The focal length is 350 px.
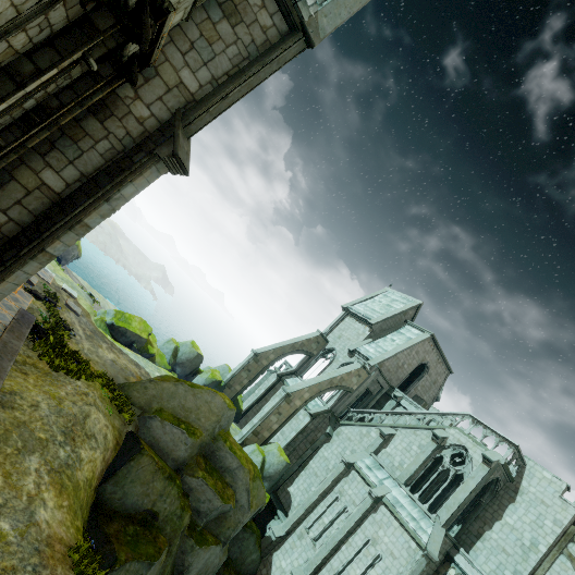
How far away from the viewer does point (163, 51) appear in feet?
33.0

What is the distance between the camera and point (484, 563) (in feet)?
60.3

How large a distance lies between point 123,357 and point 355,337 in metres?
20.0

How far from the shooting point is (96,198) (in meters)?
9.97

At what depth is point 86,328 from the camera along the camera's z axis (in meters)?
21.4

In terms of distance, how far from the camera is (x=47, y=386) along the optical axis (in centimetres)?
1293

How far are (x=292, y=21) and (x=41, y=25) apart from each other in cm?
806

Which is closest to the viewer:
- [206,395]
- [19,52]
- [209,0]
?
[19,52]

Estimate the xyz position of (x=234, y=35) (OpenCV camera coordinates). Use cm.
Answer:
(-146, -722, 1063)

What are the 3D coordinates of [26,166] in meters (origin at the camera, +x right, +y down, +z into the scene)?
(-6.53, -3.01, 9.49)

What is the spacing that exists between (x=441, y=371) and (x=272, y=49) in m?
31.5

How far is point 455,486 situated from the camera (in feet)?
81.0

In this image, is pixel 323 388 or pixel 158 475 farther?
pixel 323 388

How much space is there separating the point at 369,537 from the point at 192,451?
12013 millimetres

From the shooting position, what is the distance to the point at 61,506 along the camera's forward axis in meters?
9.72

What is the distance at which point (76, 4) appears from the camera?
547 centimetres

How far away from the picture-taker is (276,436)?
94.7 feet

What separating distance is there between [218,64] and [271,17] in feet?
7.26

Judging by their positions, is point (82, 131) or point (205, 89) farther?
point (205, 89)

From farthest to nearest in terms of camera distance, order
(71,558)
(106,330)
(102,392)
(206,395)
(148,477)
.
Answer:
(106,330), (206,395), (102,392), (148,477), (71,558)

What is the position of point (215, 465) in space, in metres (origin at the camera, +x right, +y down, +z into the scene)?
(-3.71, 9.37, 18.02)

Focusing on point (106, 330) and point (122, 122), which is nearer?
point (122, 122)

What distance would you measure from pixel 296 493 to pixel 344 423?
249 inches
